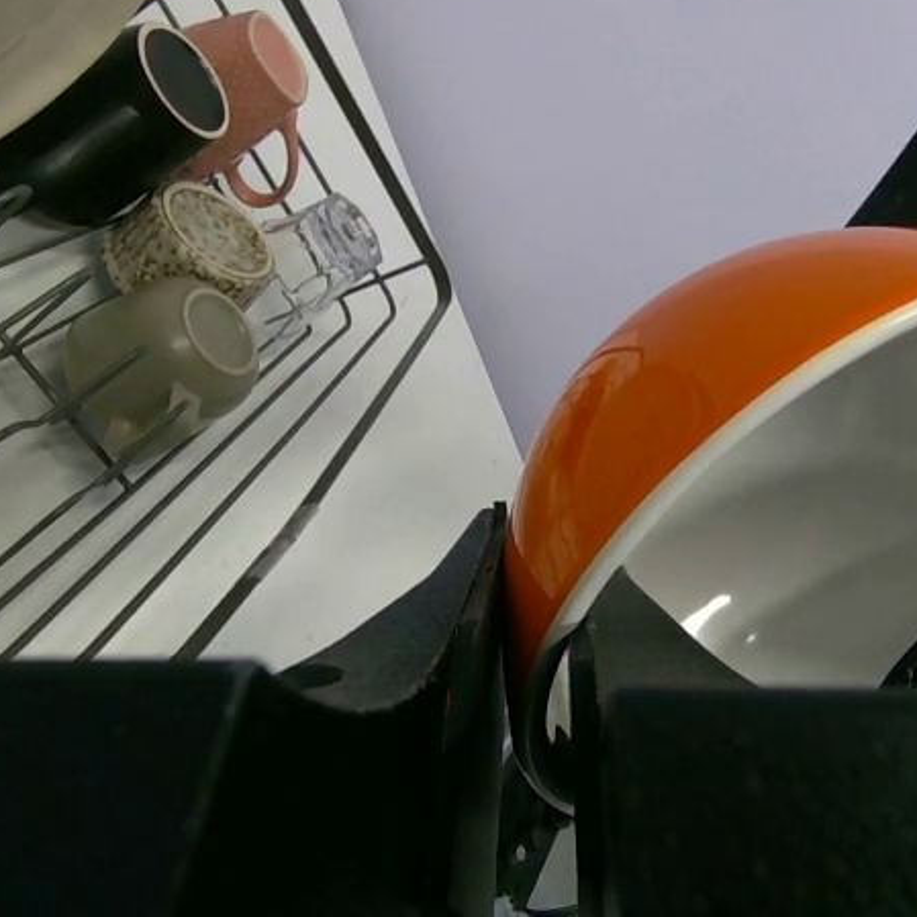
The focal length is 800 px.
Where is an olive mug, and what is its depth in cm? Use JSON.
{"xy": [160, 356], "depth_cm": 31.6}
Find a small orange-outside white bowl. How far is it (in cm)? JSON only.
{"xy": [742, 346], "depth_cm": 9.2}
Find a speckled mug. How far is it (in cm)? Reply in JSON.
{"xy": [192, 242], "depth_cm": 36.4}
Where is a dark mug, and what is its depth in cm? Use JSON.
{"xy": [99, 141], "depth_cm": 31.6}
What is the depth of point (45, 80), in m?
0.286
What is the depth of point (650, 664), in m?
0.078
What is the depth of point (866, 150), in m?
0.729
